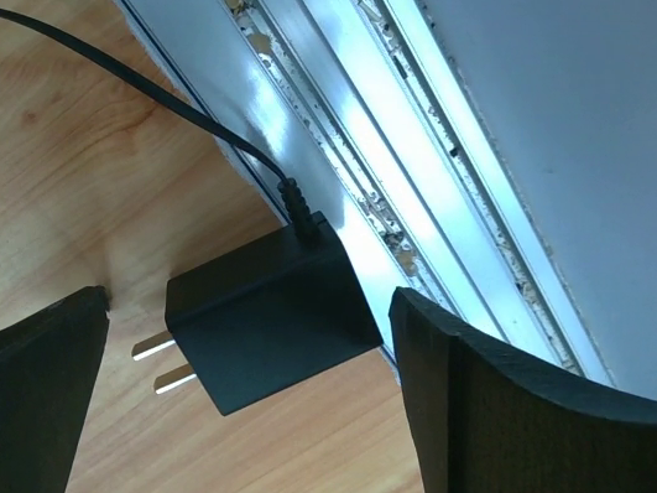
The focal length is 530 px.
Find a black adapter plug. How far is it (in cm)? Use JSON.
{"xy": [267, 314], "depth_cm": 13.4}
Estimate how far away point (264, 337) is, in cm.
13.6
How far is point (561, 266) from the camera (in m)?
0.204
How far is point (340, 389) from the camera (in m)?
0.180
